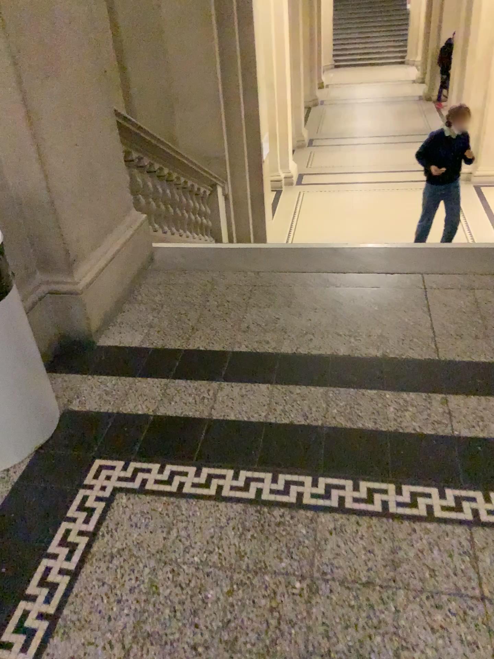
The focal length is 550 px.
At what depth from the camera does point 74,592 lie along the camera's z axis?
138cm

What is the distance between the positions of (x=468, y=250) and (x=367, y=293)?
672 millimetres

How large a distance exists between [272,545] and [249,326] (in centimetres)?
107

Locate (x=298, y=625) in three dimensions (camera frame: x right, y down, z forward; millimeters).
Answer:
(123, 706, 1272)

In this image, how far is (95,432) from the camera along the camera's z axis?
6.15 ft

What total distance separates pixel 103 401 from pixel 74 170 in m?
0.94

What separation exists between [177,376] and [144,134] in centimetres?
232

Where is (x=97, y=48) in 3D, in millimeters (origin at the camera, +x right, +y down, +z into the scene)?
(-654, -1207, 2412)

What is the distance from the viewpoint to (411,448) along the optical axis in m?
1.71

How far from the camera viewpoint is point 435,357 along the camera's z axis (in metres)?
2.07

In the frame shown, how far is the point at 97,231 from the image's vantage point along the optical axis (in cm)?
243

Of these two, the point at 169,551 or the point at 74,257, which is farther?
the point at 74,257

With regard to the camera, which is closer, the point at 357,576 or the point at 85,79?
the point at 357,576

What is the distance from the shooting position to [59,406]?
201cm

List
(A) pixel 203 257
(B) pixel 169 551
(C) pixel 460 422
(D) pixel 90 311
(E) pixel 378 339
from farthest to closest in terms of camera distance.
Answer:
(A) pixel 203 257, (D) pixel 90 311, (E) pixel 378 339, (C) pixel 460 422, (B) pixel 169 551

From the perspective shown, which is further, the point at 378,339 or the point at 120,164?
the point at 120,164

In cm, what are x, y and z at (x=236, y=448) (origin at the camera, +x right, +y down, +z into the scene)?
(-3, 41, 177)

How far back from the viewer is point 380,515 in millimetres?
1506

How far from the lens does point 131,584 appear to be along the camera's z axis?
4.56 ft

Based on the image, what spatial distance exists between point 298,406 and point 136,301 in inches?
42.9

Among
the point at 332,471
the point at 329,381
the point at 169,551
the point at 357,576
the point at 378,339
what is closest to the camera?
the point at 357,576

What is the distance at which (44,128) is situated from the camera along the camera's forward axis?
6.50 ft

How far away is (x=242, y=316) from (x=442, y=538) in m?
1.28
